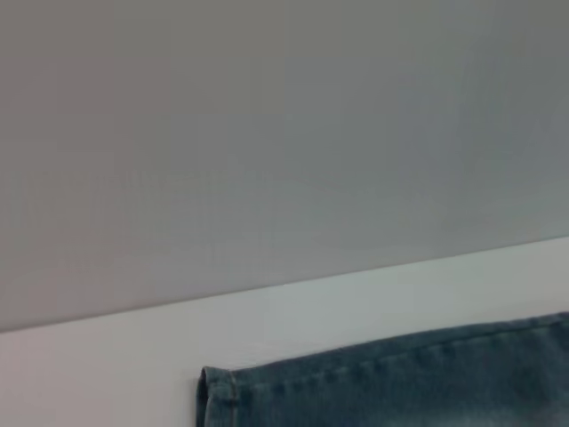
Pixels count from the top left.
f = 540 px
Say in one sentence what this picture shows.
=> It shows part of a dark blue, denim-like cloth item on a white surface in front of a grey wall.
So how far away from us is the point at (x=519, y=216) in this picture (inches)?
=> 17.9 in.
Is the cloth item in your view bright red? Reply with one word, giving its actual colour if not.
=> Blue
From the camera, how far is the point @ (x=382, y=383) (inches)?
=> 13.5 in.
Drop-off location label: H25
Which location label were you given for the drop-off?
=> The drop-off location label is H25.
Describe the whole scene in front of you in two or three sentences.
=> A piece of dark blue, denim-like fabric with a stitched edge lies on a plain white surface, partly cut off by the bottom and right of the view. Behind the surface is a plain grey wall that fills most of the picture.
